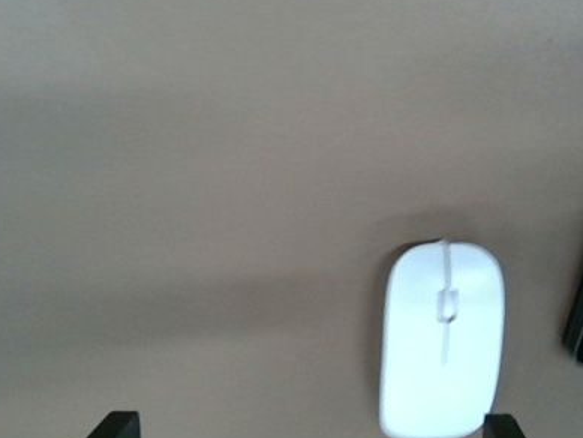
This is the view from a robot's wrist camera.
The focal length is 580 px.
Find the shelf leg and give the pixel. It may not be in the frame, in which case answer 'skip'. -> skip
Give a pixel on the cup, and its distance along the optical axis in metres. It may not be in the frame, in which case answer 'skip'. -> skip
